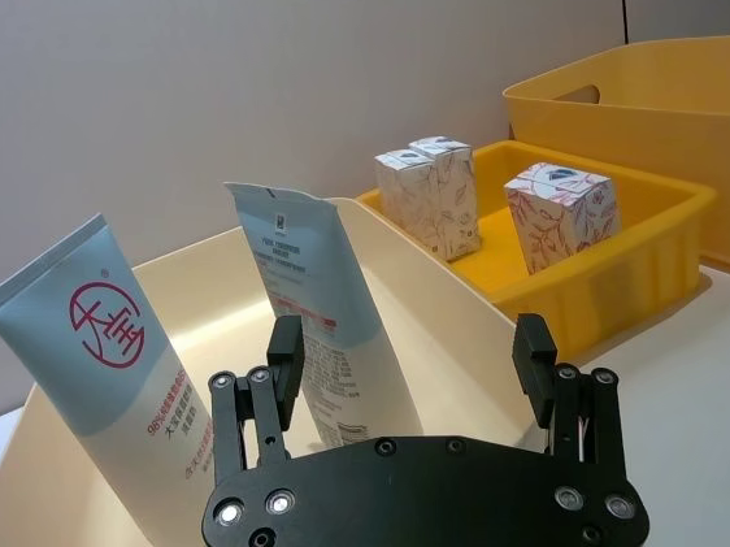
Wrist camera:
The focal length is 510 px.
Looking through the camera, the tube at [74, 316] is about 20 cm away.
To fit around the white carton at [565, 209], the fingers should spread 7 cm.
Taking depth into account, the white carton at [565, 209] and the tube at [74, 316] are 25 cm apart.
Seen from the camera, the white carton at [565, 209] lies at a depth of 29 cm.
